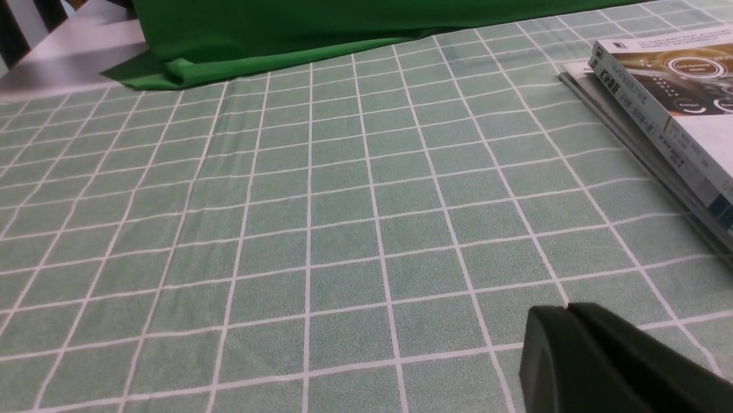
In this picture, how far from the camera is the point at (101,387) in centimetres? ~31.2 cm.
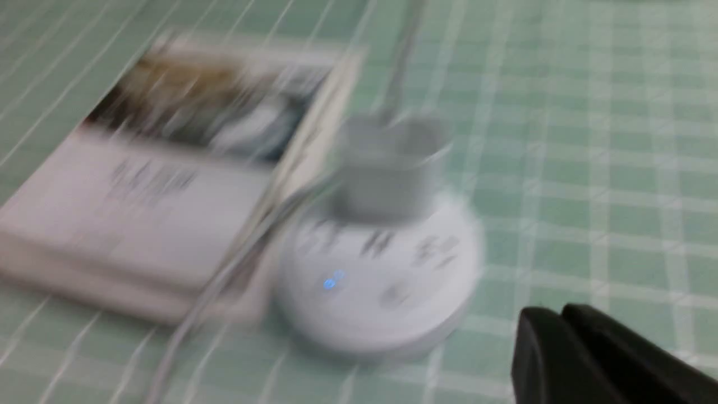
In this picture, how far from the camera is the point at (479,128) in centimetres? ~45.1 cm.
